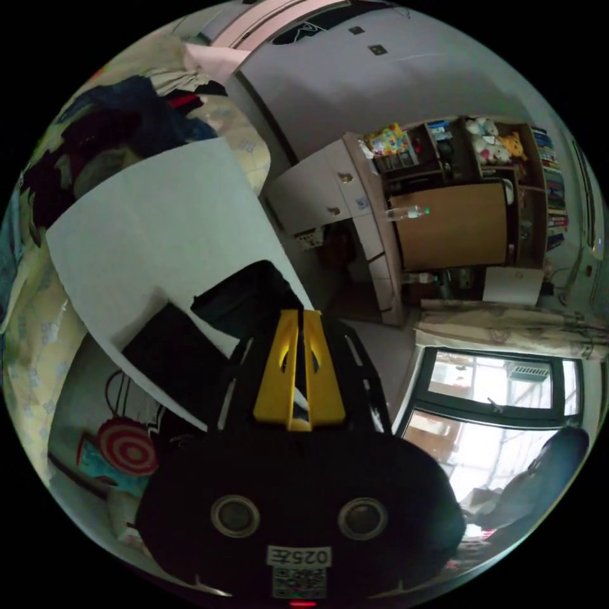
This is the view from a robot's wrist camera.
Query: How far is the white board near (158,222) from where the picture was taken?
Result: Approximately 244 millimetres.
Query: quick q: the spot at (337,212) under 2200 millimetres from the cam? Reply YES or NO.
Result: YES.
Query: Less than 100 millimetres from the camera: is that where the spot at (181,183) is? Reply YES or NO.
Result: NO.
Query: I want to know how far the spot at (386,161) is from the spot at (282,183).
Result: Approximately 754 millimetres.
